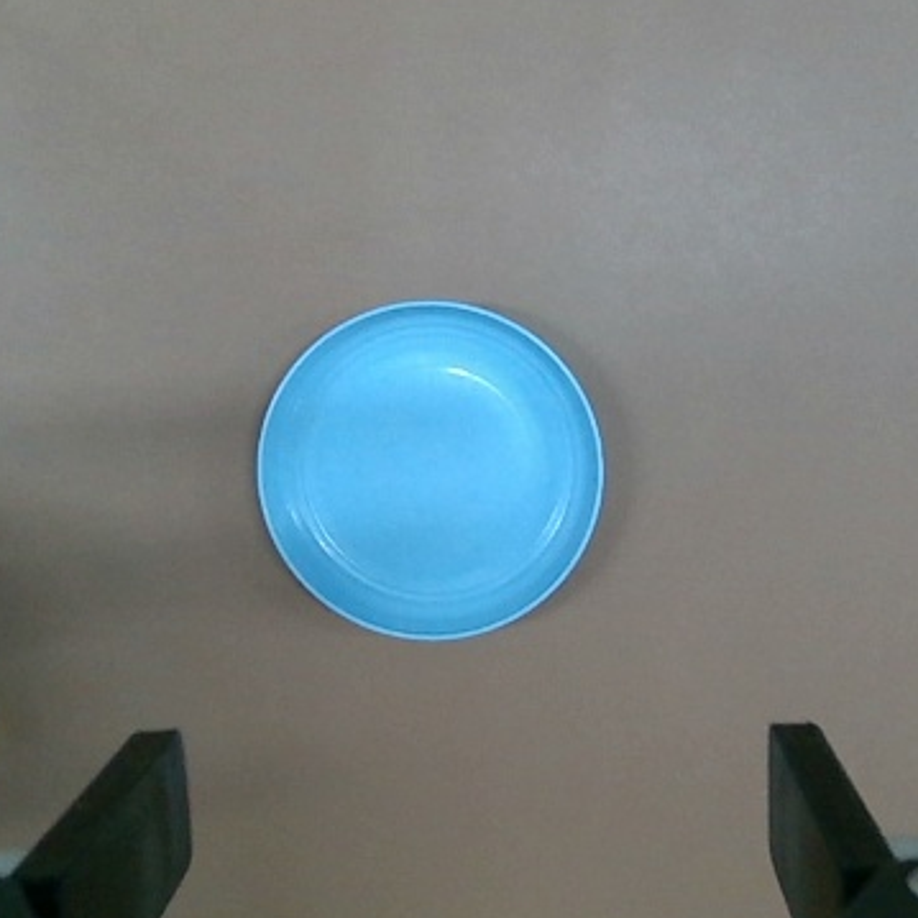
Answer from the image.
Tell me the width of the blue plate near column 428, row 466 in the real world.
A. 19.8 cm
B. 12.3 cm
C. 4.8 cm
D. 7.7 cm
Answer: A. 19.8 cm
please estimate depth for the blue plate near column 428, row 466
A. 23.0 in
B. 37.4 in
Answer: A. 23.0 in
